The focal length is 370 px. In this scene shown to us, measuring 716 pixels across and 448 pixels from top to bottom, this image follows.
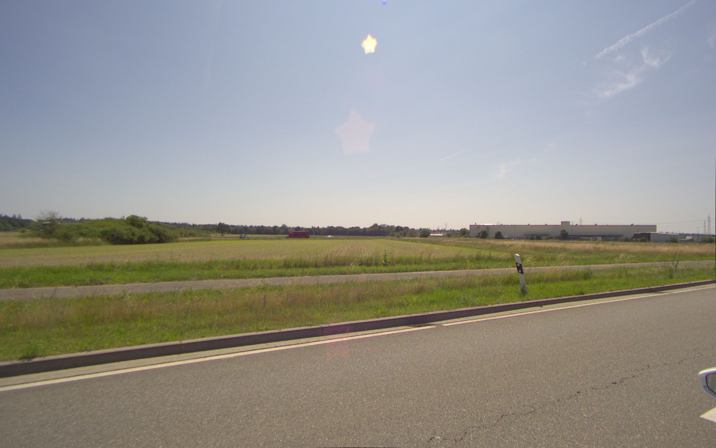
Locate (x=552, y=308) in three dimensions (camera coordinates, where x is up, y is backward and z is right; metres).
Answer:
(-1.72, -8.08, 4.21)

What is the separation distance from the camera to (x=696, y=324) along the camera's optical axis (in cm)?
640

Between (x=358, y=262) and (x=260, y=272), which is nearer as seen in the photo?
(x=260, y=272)

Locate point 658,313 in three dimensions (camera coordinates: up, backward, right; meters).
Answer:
(-1.67, -7.42, 6.02)

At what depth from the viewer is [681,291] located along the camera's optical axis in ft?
34.4

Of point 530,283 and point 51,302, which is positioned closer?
point 51,302

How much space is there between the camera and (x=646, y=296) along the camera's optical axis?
31.1 ft

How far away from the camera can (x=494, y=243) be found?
49636 millimetres

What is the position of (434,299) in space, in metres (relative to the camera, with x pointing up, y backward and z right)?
(-1.60, -8.41, 1.68)

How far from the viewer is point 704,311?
301 inches

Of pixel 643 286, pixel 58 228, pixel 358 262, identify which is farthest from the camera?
pixel 58 228

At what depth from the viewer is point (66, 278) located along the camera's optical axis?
33.7ft

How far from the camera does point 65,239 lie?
165ft

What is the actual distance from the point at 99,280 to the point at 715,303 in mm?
15990

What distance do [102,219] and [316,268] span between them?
6802 cm

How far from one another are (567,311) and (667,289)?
5819 mm

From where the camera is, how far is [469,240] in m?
64.0

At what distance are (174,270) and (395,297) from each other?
8.34 m

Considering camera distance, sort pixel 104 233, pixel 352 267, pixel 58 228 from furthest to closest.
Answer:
pixel 104 233 > pixel 58 228 > pixel 352 267

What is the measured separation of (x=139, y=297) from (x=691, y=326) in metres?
10.9

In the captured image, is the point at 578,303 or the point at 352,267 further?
the point at 352,267

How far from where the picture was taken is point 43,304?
294 inches

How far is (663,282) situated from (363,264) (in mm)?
10528
